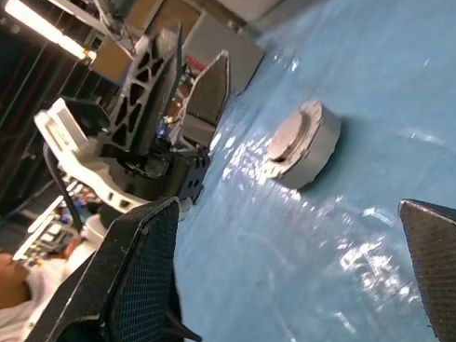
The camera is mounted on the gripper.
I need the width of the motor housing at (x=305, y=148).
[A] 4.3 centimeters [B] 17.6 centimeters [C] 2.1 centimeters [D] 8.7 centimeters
D
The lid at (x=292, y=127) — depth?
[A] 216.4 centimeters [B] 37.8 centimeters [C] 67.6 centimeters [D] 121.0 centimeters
B
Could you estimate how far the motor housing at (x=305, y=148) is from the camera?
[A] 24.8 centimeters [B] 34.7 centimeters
B
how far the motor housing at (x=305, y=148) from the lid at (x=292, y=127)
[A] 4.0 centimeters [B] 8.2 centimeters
A
